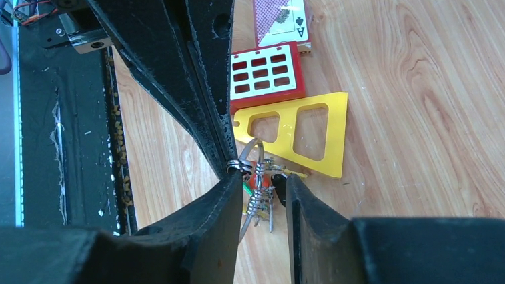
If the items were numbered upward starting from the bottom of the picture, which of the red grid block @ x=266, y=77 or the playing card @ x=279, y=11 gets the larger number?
the playing card
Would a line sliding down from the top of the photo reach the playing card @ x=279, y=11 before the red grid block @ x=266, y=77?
yes
